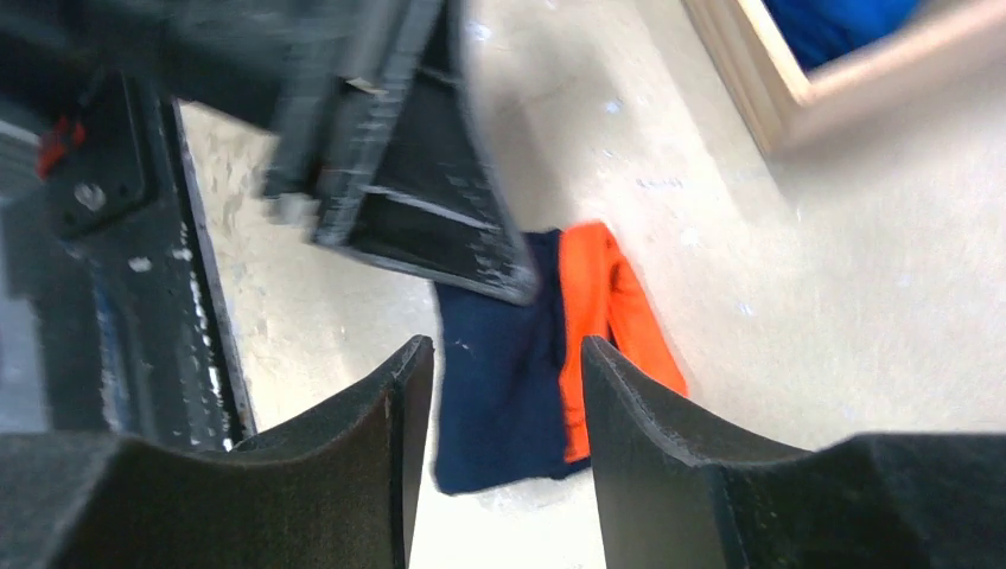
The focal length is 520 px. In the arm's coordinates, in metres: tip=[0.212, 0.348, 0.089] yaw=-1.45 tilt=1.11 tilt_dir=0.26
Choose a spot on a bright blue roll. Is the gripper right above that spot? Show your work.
Bright blue roll: pixel (829, 26)
Where the gripper would land: (552, 360)
Error right in the image ≈ 0.106 m
Error up in the image ≈ 0.110 m
Image right, in the arm's axes = (cos(yaw), sin(yaw)) = (cos(-1.45), sin(-1.45)) = (0.121, -0.993)
Image up, in the arm's axes = (-sin(yaw), cos(yaw)) = (0.993, 0.121)
Move = error right × image right + error up × image up = 0.106 × (0.121, -0.993) + 0.110 × (0.993, 0.121) = (0.122, -0.092) m
Goal = tip + move = (0.212, 0.348) + (0.122, -0.092) = (0.334, 0.256) m
Length of the move = √(0.122² + (-0.092)²) = 0.153 m
Lined up (within 0.02 m)? 0.153 ≥ 0.02, so no
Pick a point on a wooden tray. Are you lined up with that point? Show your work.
Wooden tray: pixel (797, 106)
Where the gripper would land: (552, 360)
Error right in the image ≈ 0.095 m
Error up in the image ≈ 0.085 m
Image right, in the arm's axes = (cos(yaw), sin(yaw)) = (cos(-1.45), sin(-1.45)) = (0.121, -0.993)
Image up, in the arm's axes = (-sin(yaw), cos(yaw)) = (0.993, 0.121)
Move = error right × image right + error up × image up = 0.095 × (0.121, -0.993) + 0.085 × (0.993, 0.121) = (0.096, -0.084) m
Goal = tip + move = (0.212, 0.348) + (0.096, -0.084) = (0.308, 0.264) m
Length of the move = √(0.096² + (-0.084)²) = 0.128 m
Lined up (within 0.02 m)? 0.128 ≥ 0.02, so no
